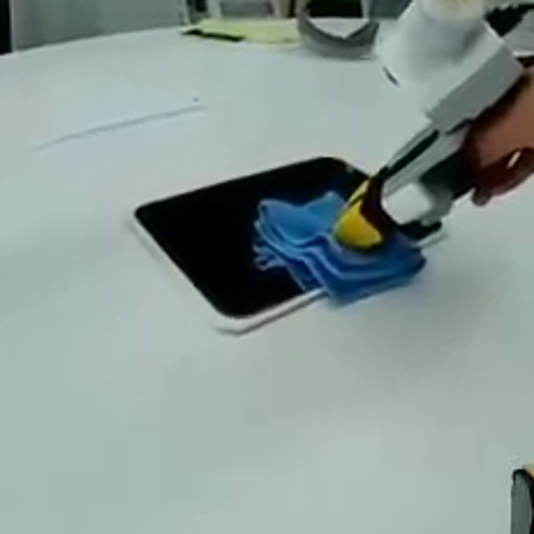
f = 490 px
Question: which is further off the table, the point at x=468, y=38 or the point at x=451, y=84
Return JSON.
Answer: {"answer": "point at x=468, y=38"}

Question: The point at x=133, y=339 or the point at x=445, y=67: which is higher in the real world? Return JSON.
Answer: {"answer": "point at x=445, y=67"}

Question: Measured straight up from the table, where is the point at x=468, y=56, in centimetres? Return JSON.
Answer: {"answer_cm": 18.0}

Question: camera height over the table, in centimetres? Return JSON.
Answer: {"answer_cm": 22.7}

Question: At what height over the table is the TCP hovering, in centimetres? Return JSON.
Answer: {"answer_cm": 11.2}

